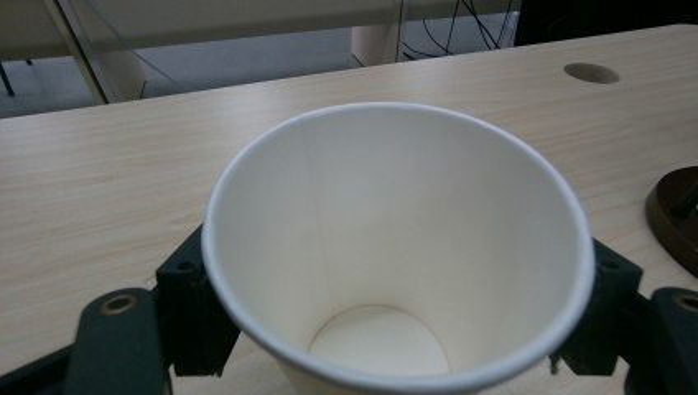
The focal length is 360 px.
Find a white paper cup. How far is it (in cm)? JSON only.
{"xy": [399, 254], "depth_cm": 12.8}
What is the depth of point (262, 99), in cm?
30.6
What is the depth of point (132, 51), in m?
1.59
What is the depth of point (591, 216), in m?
0.20
